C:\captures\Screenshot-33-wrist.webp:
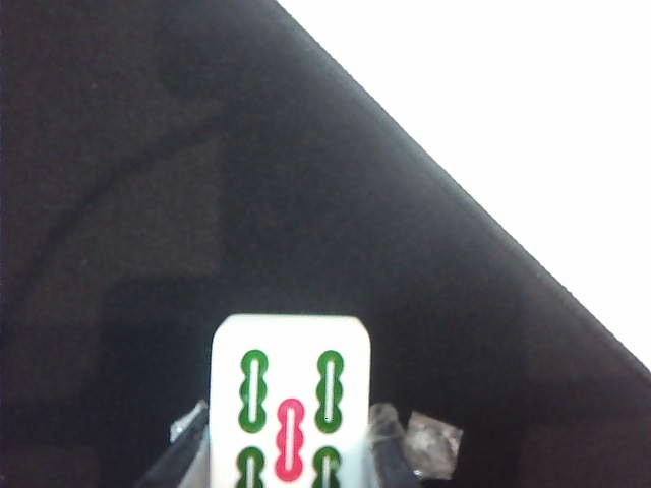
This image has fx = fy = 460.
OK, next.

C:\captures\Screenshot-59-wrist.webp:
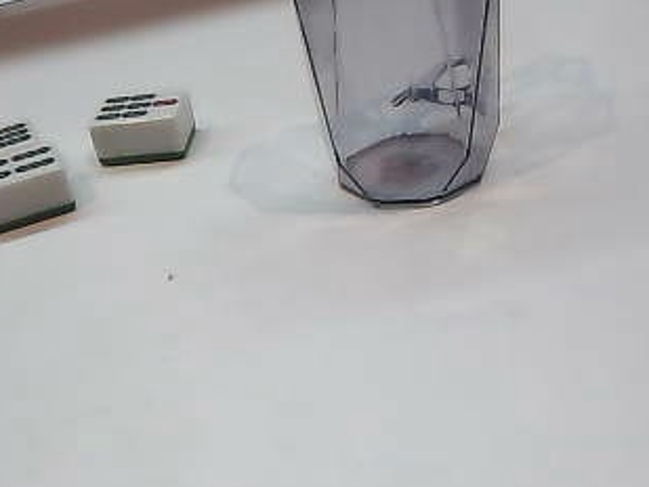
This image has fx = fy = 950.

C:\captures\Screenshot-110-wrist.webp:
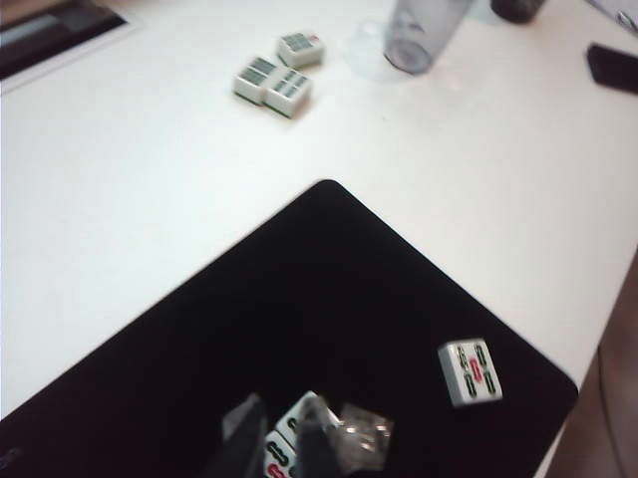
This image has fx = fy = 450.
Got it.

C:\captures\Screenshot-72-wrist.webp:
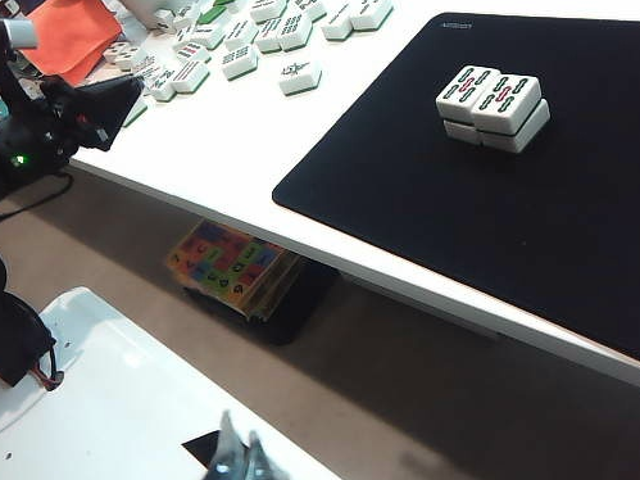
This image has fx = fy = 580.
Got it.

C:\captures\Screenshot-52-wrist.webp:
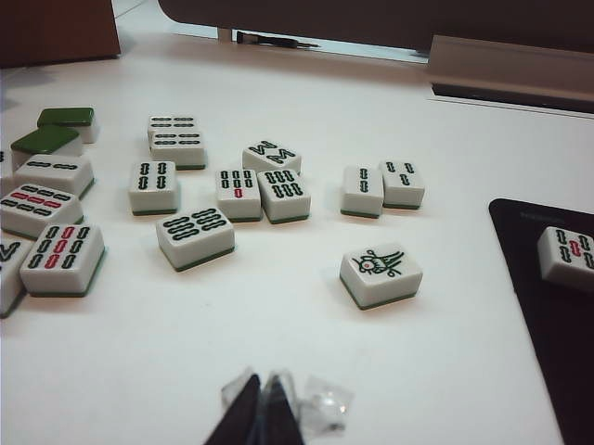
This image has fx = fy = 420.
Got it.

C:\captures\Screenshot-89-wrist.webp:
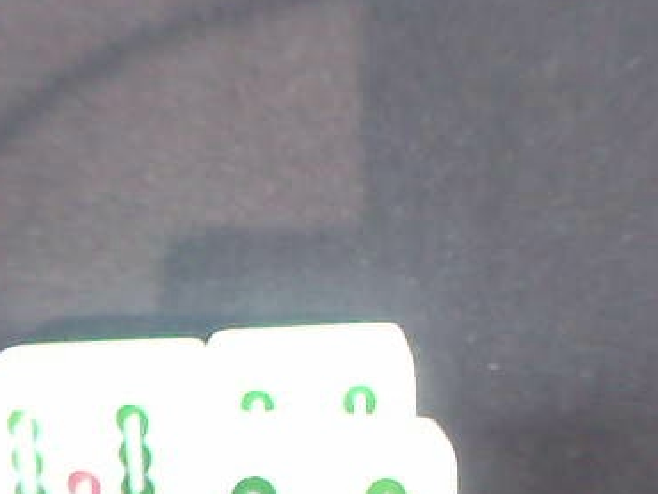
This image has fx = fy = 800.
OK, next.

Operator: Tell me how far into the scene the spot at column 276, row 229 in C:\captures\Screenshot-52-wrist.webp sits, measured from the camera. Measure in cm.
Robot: 31.9 cm
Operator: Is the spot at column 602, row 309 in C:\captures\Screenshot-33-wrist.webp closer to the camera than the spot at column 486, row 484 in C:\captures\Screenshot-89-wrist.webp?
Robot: Yes
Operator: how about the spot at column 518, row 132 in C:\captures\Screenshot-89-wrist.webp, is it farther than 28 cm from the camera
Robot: No
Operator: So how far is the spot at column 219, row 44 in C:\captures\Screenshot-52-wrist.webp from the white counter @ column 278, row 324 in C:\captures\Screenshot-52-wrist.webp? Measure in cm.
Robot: 55.2 cm
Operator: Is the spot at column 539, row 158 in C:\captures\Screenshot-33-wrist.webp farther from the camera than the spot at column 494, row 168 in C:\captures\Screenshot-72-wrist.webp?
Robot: No
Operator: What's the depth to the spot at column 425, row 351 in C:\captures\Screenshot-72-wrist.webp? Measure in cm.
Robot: 126.8 cm
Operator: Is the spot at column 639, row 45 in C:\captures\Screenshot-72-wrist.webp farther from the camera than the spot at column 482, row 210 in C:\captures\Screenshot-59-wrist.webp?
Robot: Yes
